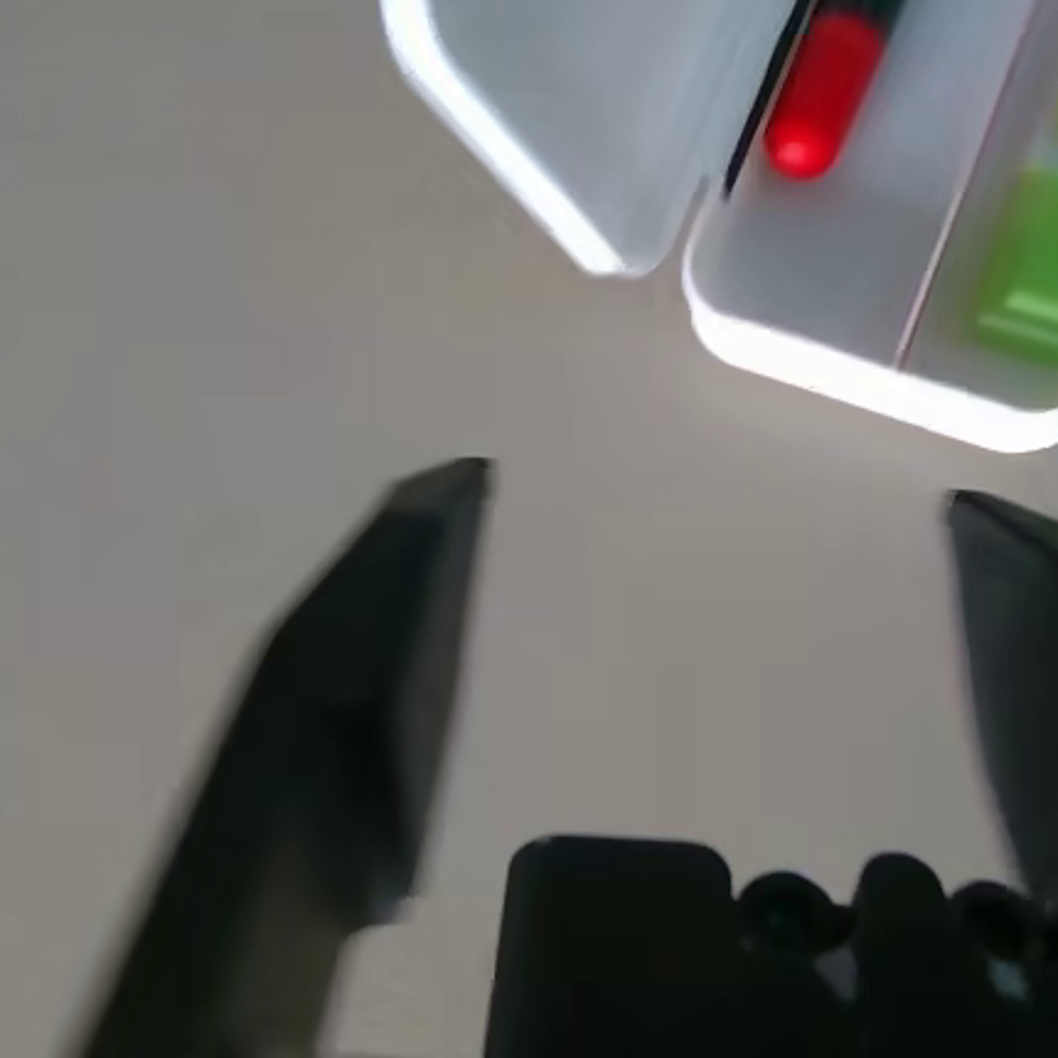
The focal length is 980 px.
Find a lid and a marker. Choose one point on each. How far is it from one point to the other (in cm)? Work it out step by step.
Lid: pixel (589, 23), depth ≈ 16.9 cm
Marker: pixel (830, 79), depth ≈ 20.6 cm
Difference across the image ≈ 4.9 cm
Depth difference = 20.6 - 16.9 = 3.7 cm
Straight-line distance = sqrt(difference across the image^2 + depth difference^2) = sqrt(4.9^2 + 3.7^2) = 6.1 cm
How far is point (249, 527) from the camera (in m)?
0.224
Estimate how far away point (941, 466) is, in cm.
19.6
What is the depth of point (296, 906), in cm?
6.7
